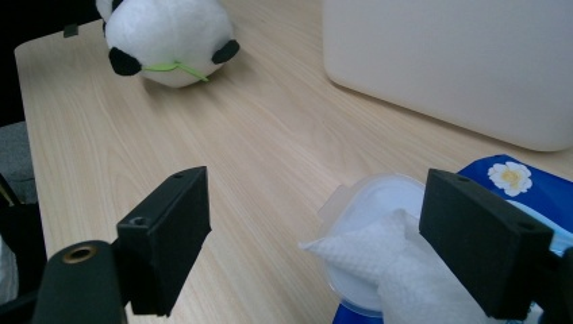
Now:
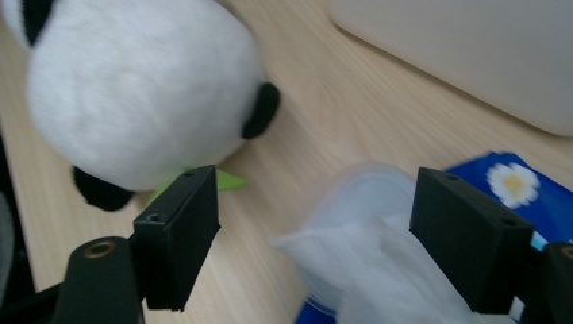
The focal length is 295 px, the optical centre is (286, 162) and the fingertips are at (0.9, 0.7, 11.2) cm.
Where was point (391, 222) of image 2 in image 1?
[409, 218]
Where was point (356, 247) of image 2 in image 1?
[382, 242]
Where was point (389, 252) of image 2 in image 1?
[414, 240]
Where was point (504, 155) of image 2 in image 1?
[498, 156]
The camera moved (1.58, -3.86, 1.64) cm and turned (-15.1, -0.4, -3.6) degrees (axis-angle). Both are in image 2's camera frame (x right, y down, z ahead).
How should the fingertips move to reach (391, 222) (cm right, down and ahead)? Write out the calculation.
In image 1: (409, 218)
Lens distortion: small
Corrected for the turn = (409, 218) rotated by (15.1, 0.4, 3.6) degrees = (408, 147)
Parallax in y = 147 - 222 = -75 px
Pixels from centre = 147 - 162 = -15 px
Depth = (focal length × move down - pixels from centre × move ahead) / parallax = (295 × (-3.86) - (-15) × 1.64) / (-75) = (-1138.7 - (-24.6)) / (-75) = -1114.1 / (-75) = 14.9 cm
Right of the camera = (x - centre x) × depth / focal length = (391 - 286) × 14.9 / 295 = 5.3 cm
Down from the camera = (y - centre y) × depth / focal length = (222 - 162) × 14.9 / 295 = 3.0 cm
Offset = (right, down, depth) - fingertips = (5.3, 3.0, 14.9) - (0.9, 0.7, 11.2) = (4.4, 2.3, 3.7) cm
Between the fingers? no
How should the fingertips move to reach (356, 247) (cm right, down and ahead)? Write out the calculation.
In image 1: (382, 242)
Lens distortion: small
Corrected for the turn = (382, 242) rotated by (15.1, 0.4, 3.6) degrees = (378, 168)
Parallax in y = 168 - 247 = -79 px
Pixels from centre = 168 - 162 = 6 px
Depth = (focal length × move down - pixels from centre × move ahead) / parallax = (295 × (-3.86) - 6 × 1.64) / (-79) = (-1138.7 - 9.84) / (-79) = -1148.54 / (-79) = 14.5 cm
Right of the camera = (x - centre x) × depth / focal length = (356 - 286) × 14.5 / 295 = 3.4 cm
Down from the camera = (y - centre y) × depth / focal length = (247 - 162) × 14.5 / 295 = 4.2 cm
Offset = (right, down, depth) - fingertips = (3.4, 4.2, 14.5) - (0.9, 0.7, 11.2) = (2.5, 3.5, 3.3) cm
Between the fingers? no
